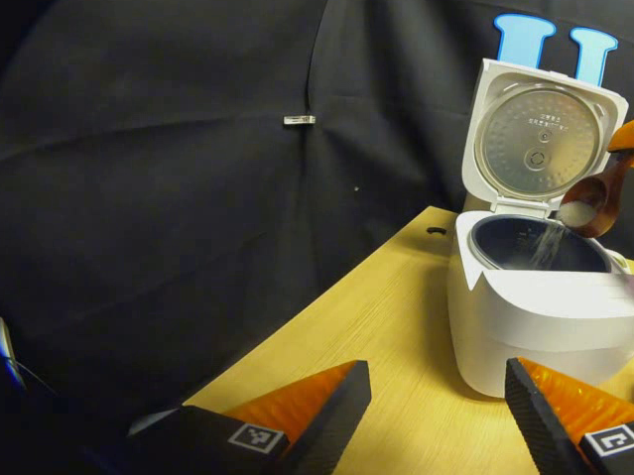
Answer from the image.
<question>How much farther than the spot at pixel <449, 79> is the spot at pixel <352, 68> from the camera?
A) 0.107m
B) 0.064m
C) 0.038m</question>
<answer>A) 0.107m</answer>
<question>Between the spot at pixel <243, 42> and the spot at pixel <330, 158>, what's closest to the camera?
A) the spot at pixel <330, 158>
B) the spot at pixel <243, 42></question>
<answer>B) the spot at pixel <243, 42></answer>
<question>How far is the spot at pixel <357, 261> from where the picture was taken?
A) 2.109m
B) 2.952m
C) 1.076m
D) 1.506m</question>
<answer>C) 1.076m</answer>
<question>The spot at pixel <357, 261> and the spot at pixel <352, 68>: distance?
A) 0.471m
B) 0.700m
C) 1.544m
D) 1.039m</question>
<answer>B) 0.700m</answer>
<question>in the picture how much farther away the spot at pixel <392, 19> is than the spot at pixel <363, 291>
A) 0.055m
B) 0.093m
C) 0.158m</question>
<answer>C) 0.158m</answer>
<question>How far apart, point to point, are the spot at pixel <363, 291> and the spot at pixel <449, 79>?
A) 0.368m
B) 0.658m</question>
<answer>B) 0.658m</answer>
